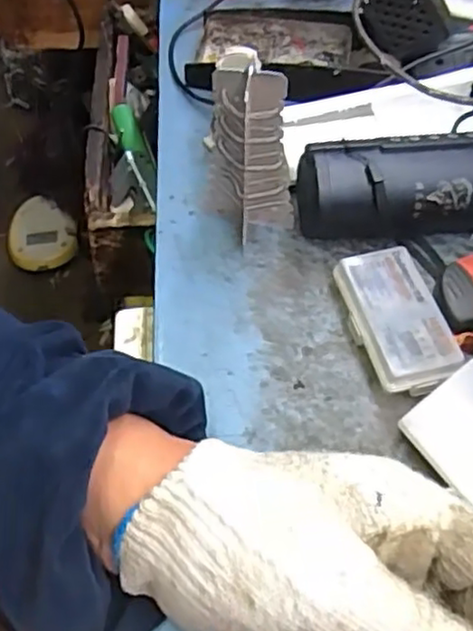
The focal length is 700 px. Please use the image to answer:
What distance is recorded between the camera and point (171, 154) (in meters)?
0.47

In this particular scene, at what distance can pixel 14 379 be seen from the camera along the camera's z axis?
12.03 inches

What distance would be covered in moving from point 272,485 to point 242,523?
0.02 m

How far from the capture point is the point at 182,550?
257mm

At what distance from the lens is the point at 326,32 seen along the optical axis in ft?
1.72

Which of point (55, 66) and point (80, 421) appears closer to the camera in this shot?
point (80, 421)

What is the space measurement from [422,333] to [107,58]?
0.47 metres

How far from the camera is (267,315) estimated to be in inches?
15.74

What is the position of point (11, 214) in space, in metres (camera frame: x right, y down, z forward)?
(-0.492, -0.220, 1.497)

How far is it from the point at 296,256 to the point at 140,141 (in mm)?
247

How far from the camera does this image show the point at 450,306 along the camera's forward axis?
37.4 cm

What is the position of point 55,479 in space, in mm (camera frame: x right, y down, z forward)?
(-69, 61, 271)

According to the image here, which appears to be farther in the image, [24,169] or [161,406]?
[24,169]

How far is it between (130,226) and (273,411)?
24.1 cm

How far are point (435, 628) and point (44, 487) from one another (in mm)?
147

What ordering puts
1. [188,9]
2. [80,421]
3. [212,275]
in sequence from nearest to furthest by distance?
[80,421] → [212,275] → [188,9]

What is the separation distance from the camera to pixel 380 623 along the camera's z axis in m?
0.24

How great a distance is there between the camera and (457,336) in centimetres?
37.0

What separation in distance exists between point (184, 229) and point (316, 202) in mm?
89

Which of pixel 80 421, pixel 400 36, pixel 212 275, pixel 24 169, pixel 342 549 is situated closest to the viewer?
pixel 342 549

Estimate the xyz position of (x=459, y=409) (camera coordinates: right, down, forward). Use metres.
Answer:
(0.106, 0.044, 0.345)

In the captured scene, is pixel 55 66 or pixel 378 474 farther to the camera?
pixel 55 66

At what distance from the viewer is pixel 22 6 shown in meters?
0.82
